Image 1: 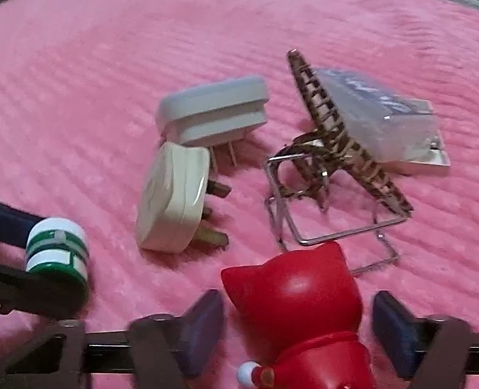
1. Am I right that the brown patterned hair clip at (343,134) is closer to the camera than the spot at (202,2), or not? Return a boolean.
true
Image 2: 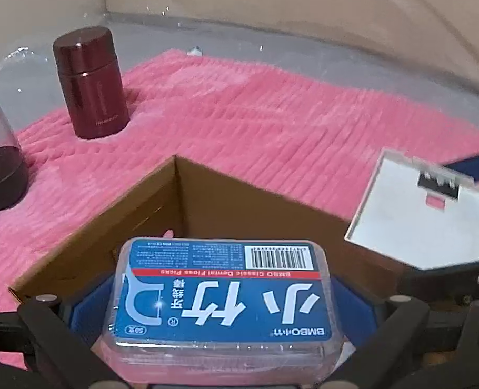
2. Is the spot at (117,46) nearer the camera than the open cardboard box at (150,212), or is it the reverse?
open cardboard box at (150,212)
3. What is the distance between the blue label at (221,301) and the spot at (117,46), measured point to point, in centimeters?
113.7
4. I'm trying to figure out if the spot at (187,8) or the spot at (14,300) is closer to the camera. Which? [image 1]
spot at (14,300)
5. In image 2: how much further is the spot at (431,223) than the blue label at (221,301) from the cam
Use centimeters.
7.1
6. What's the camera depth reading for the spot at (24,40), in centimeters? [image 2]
113.9
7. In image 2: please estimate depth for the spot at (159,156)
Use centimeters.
61.3
